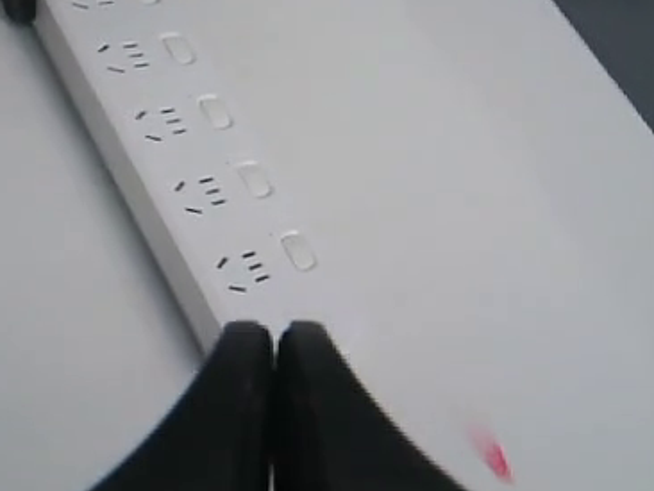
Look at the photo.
[INFO] closer: pixel column 40, row 429 or pixel column 320, row 59: Pixel column 40, row 429.
[INFO] pixel column 306, row 254 observed depth: 16.5 in.
[INFO] pixel column 68, row 125 z distance from camera: 16.8 in.
[INFO] camera-to-pixel column 424, row 338 distance: 18.6 in.
[INFO] lens-to-pixel column 249, row 40 distance: 20.8 in.
[INFO] pixel column 40, row 429 distance from pixel column 306, row 254: 5.6 in.
